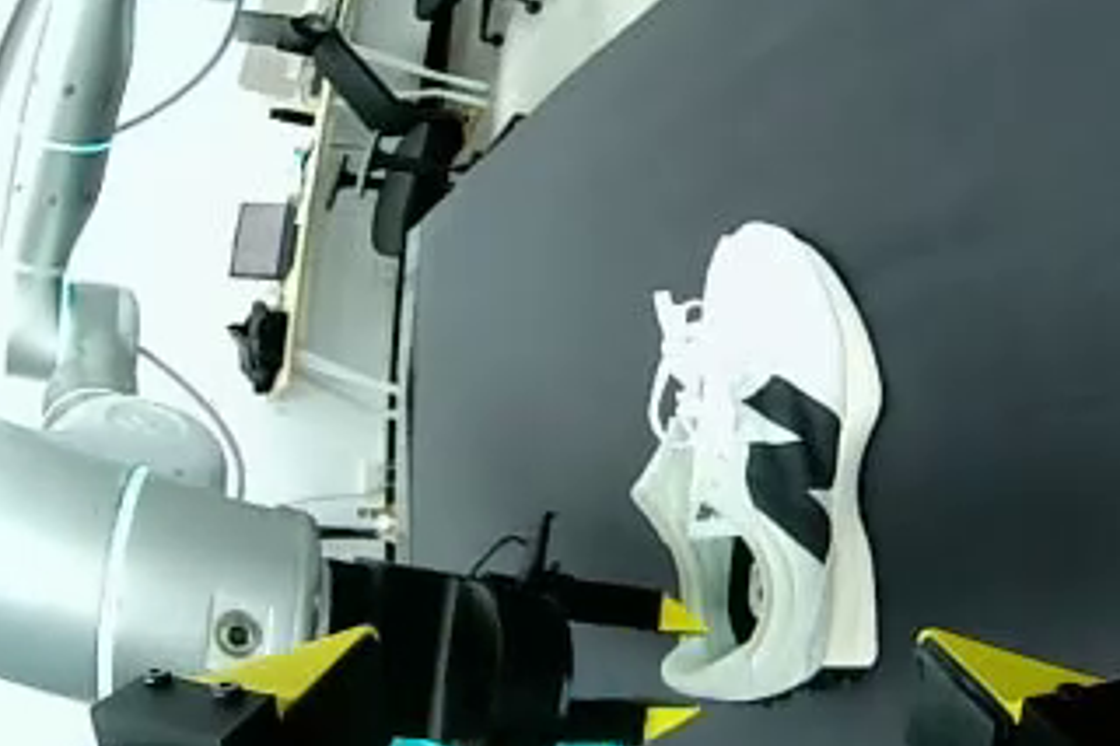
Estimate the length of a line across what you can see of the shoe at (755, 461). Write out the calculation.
True span ~ 12.1 cm
Endpoints: (653, 461), (859, 463)
Span in pixels = sqrt((859 - 653)**2 + (463 - 461)**2) = 206 px
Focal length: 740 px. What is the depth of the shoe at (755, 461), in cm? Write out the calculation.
Distance = focal length * true span / span in pixels = 740 * 12.1 / 206 = 43.5 cm
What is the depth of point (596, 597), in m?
0.34
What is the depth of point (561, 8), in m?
2.69
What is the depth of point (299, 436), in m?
3.01
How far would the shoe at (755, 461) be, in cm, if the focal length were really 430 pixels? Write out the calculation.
Distance = focal length * true span / span in pixels = 430 * 12.1 / 206 = 25.3 cm
